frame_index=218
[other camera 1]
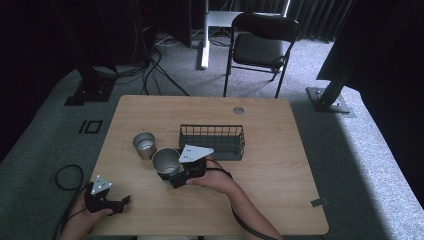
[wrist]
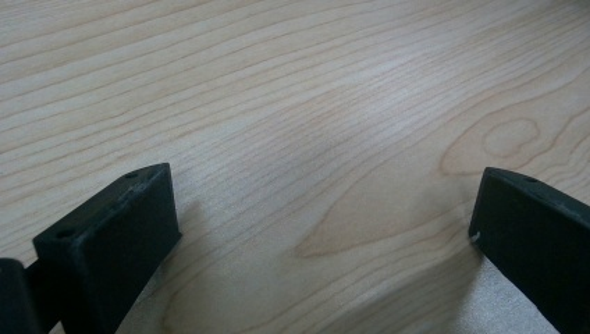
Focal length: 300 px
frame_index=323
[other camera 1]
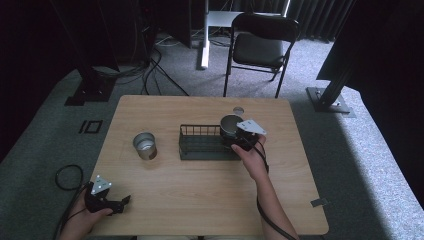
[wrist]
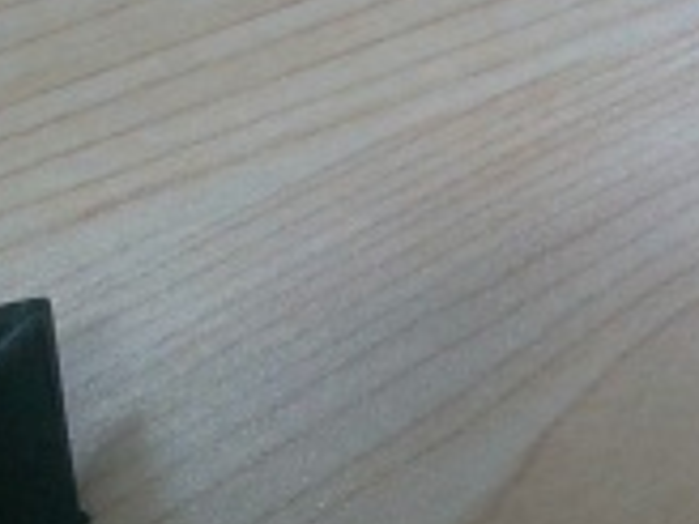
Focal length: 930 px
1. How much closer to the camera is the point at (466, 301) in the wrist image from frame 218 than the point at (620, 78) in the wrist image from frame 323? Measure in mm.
29 millimetres
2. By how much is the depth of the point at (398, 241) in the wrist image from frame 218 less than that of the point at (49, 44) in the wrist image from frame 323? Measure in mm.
31 millimetres
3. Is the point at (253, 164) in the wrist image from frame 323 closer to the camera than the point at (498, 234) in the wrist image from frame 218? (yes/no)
no
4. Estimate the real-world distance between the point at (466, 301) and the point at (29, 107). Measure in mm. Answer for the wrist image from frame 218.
about 168 millimetres
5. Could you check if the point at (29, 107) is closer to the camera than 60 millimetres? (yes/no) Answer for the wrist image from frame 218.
no
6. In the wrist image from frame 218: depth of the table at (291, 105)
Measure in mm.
about 117 millimetres
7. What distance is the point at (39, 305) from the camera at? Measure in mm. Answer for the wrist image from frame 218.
about 53 millimetres
